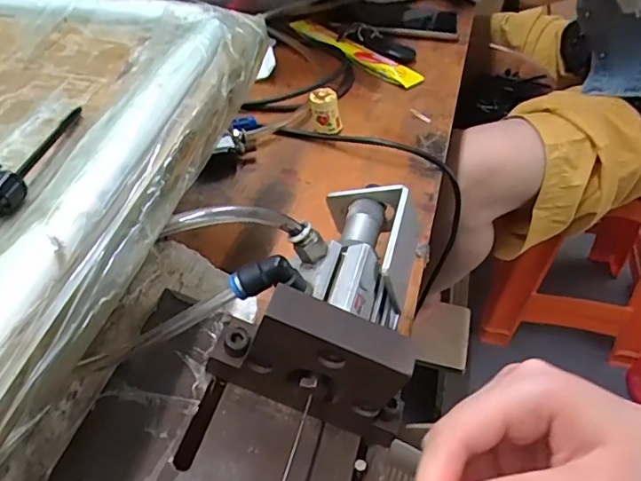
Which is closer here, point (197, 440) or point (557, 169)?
point (197, 440)

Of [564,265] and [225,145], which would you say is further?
[564,265]

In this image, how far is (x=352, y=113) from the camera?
1.839 ft

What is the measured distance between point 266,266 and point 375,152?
0.28m

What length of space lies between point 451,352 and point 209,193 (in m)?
0.69

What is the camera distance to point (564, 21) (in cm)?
103.3

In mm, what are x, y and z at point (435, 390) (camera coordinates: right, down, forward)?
(217, 284, 1027)

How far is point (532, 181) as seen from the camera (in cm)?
70.1

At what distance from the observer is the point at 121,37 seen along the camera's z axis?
0.36 metres

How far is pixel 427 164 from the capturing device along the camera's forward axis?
1.629ft

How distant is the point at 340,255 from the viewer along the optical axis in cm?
29.1

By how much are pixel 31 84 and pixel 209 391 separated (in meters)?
0.21

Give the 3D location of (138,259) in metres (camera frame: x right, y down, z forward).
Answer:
(-0.079, 0.008, 0.235)

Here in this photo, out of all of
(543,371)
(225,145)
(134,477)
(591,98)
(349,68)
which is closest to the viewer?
(543,371)

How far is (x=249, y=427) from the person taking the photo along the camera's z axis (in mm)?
274

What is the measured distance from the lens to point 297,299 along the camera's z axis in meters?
0.25

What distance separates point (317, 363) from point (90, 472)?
111 millimetres

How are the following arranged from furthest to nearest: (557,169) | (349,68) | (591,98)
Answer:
(591,98) → (557,169) → (349,68)

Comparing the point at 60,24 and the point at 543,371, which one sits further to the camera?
the point at 60,24

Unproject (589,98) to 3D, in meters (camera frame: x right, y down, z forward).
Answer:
(0.386, -0.204, 0.783)

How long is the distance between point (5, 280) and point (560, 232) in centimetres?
74.2

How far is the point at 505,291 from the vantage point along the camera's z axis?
3.687 feet

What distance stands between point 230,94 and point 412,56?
15.47 inches
